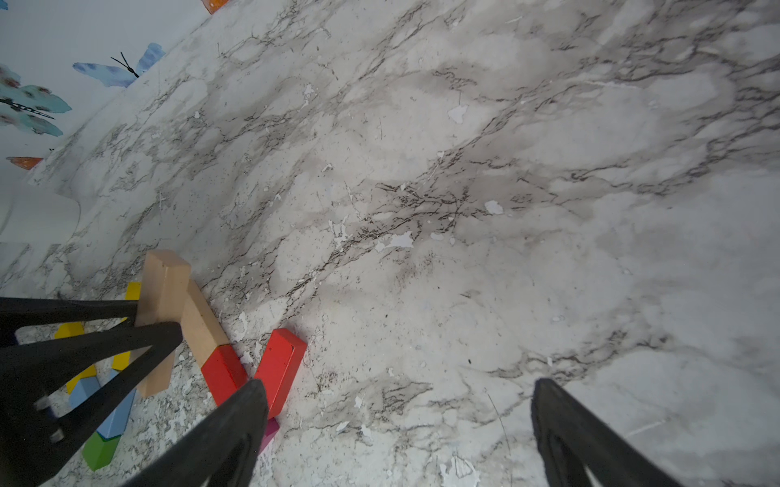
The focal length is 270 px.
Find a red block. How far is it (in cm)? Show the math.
Position in the image: (285, 347)
Opposite edges: (258, 366), (293, 380)
Span in the image = √((293 - 258)² + (380 - 366)²) = 38 px
True span ≈ 3.1 cm
Depth = focal length × true span / span in the image = 270 × 3.1 / 38 = 22.0 cm
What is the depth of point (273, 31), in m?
0.328
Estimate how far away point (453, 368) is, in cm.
19.0
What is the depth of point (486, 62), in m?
0.222
